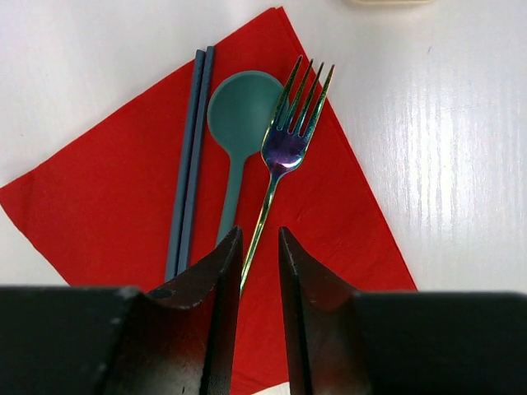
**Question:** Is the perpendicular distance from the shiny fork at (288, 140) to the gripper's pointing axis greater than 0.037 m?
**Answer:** no

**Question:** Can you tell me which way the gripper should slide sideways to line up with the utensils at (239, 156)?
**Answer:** left

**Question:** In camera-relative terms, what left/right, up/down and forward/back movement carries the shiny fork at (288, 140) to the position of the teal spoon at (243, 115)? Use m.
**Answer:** left 0.024, up 0.013, back 0.001

